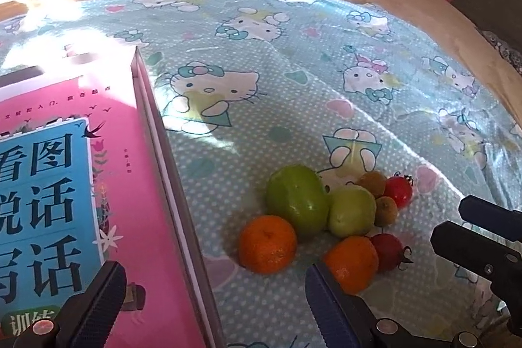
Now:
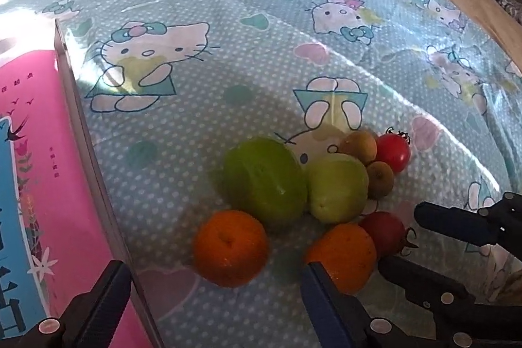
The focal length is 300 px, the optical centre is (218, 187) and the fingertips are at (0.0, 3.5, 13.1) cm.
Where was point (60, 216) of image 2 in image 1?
[130, 203]
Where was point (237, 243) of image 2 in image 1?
[276, 236]
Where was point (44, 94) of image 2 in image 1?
[121, 106]
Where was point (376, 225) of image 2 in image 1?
[381, 242]
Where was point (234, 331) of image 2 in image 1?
[261, 312]
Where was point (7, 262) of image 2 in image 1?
[74, 232]
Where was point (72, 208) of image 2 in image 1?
[141, 198]
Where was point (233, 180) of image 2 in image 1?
[273, 194]
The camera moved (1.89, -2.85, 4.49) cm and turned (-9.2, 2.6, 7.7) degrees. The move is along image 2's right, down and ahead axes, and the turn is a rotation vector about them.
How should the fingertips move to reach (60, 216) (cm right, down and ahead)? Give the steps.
In image 1: (130, 203)
Lens distortion: too large to triangulate
Depth by eye ~ 15.1 cm
Right of the camera ~ -8.8 cm
Down from the camera ~ 1.6 cm
From the fingertips = (right, down, depth) - fingertips = (-8.8, 1.6, 15.1) - (0.0, 3.5, 13.1) = (-8.8, -1.9, 2.0) cm
Is that point where the fingertips would close? no
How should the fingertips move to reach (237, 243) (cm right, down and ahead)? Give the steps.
In image 1: (276, 236)
Lens distortion: small
Corrected for the turn = (276, 236) rotated by (9.2, -2.6, -7.7) degrees = (264, 180)
Parallax in y = 180 - 243 = -63 px
Pixels from centre = 180 - 187 = -7 px
Depth = (focal length * move down - pixels from centre * move ahead) / parallax = (300 * (-2.85) - (-7) * 4.49) / (-63) = (-855 - (-31.43)) / (-63) = -823.57 / (-63) = 13.1 cm
Right of the camera = (x - centre x) * depth / focal length = (237 - 218) * 13.1 / 300 = 0.8 cm
Down from the camera = (y - centre y) * depth / focal length = (243 - 187) * 13.1 / 300 = 2.4 cm
From the fingertips = (right, down, depth) - fingertips = (0.8, 2.4, 13.1) - (0.0, 3.5, 13.1) = (0.8, -1.1, 0.0) cm
Is that point where the fingertips would close? yes
